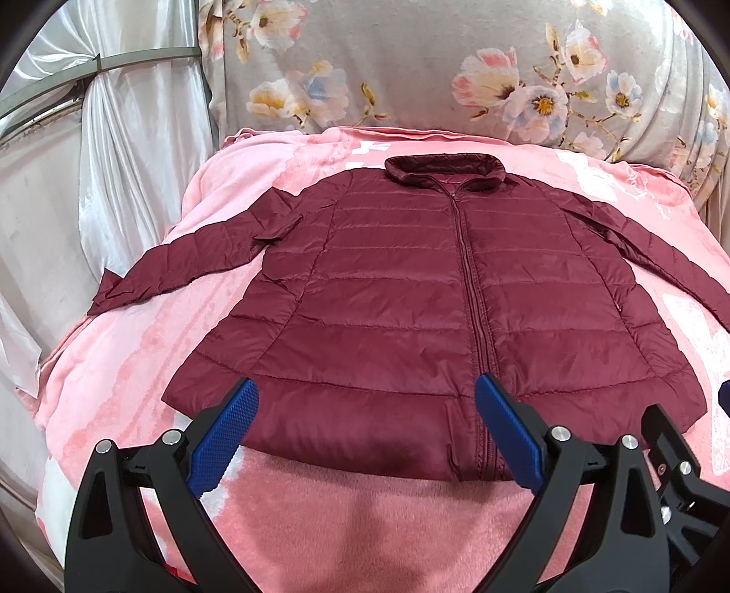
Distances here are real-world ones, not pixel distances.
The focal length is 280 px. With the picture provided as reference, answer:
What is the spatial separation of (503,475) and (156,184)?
2.382 feet

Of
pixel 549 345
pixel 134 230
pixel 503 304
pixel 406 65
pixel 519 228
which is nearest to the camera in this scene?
pixel 549 345

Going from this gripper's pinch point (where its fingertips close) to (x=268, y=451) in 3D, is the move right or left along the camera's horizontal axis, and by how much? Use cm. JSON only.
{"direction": "left", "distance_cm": 6.5}

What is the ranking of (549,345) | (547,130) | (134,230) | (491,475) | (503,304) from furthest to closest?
(547,130) → (134,230) → (503,304) → (549,345) → (491,475)

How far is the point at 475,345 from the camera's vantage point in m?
0.203

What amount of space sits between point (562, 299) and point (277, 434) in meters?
0.274

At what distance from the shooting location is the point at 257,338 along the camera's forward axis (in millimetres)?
237

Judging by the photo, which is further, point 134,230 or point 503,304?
point 134,230

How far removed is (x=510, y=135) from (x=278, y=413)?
833 mm

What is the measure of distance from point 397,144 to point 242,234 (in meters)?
0.475

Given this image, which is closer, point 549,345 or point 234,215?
point 549,345

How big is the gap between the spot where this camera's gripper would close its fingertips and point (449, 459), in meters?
0.080

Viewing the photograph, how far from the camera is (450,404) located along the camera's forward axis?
6.57 inches

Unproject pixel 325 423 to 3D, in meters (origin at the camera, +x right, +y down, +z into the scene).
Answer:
(-0.025, 0.082, 0.166)

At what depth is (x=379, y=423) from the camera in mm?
162

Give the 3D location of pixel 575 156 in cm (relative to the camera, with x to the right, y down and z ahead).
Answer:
(60.7, -40.0, 56.2)

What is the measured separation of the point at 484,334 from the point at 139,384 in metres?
0.358

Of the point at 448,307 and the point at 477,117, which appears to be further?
the point at 477,117

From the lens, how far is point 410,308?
24.4 cm

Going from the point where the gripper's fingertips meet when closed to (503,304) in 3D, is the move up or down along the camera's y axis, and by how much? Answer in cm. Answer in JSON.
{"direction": "up", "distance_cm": 2.6}

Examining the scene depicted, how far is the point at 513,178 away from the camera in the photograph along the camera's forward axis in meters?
0.460

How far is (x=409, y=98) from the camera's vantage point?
584 mm

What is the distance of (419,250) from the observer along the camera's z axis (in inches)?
12.43

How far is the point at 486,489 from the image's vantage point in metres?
0.138

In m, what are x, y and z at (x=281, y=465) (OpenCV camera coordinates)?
(-0.060, 0.122, 0.168)

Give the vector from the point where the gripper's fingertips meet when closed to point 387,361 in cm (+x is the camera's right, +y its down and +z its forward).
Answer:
(1.7, 1.3, 7.1)

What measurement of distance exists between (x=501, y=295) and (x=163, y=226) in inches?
25.85
